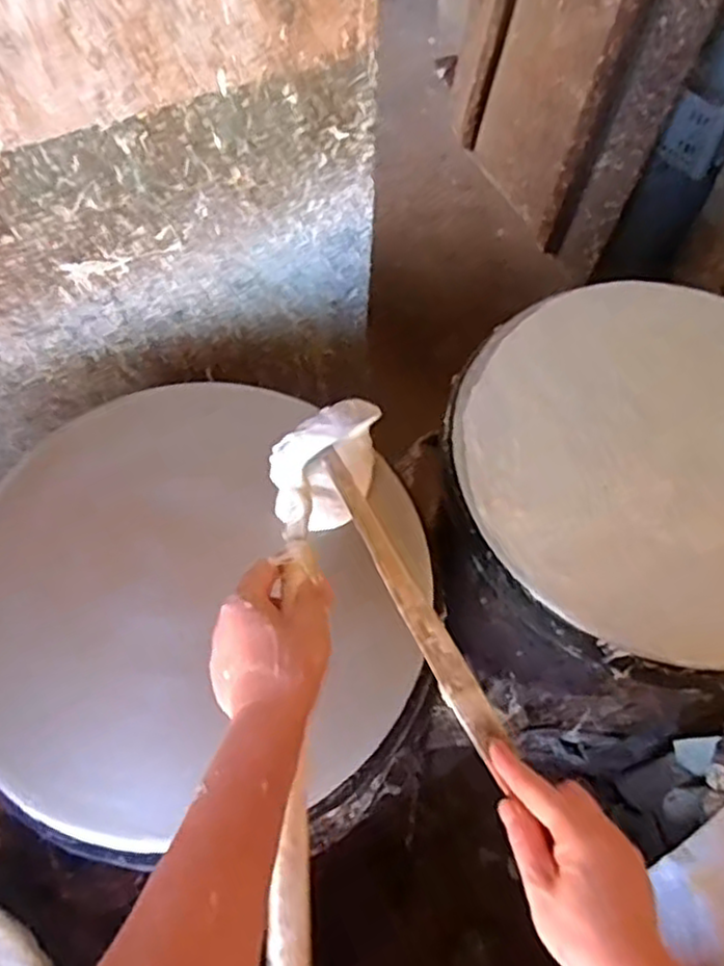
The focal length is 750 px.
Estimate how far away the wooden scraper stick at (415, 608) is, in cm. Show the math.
Edge pixels: (323, 459), (492, 742)
Real span ≈ 24.7 cm
Span in pixels = √((492 − 323)² + (742 − 459)²) = 330 px
Distance = focal length × real span / span in pixels = 750 × 24.7 / 330 = 56.1 cm
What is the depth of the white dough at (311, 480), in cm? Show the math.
Edge pixels: (328, 406), (328, 531)
Real span ≈ 9.7 cm
Span in pixels = 531 − 406 = 125 px
Distance = focal length × real span / span in pixels = 750 × 9.7 / 125 = 58.2 cm
